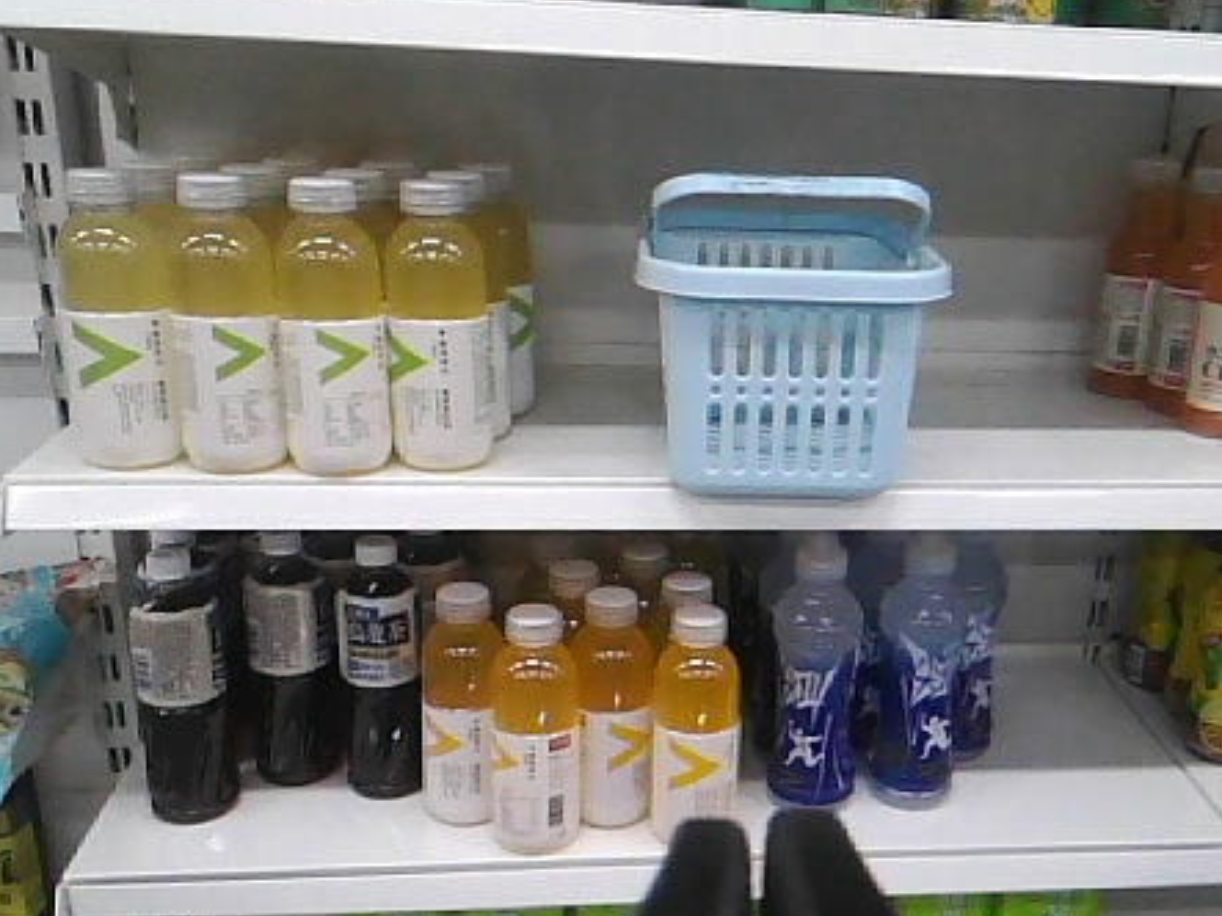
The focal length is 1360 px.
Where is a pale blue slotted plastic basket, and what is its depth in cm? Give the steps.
Pixel: (798, 285)
Endpoints: (663, 335), (919, 335)
Apparent span = 919 - 663 = 256 px
True span ≈ 16.0 cm
Distance = focal length * true span / apparent span = 1360 * 16.0 / 256 = 85.0 cm
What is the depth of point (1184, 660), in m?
1.235
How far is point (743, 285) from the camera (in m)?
0.814
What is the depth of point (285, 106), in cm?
112.1
